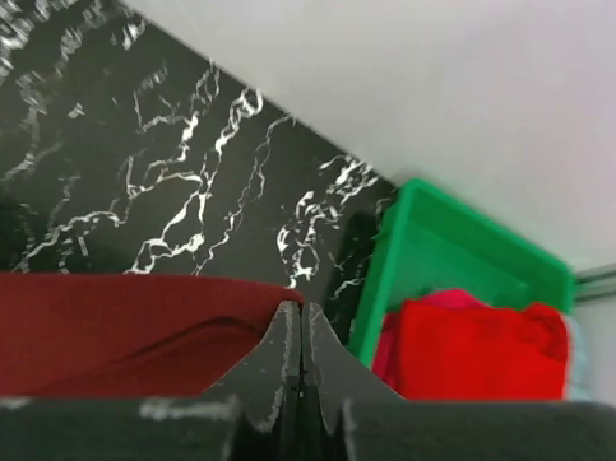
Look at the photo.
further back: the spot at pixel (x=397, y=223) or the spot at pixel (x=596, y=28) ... The spot at pixel (x=397, y=223).
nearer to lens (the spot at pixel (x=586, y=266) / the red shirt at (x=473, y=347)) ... The red shirt at (x=473, y=347).
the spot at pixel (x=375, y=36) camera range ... 17 in.
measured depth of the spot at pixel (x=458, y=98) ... 18 in.
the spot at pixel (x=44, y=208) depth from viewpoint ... 17 in.
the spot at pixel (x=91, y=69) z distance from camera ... 19 in.
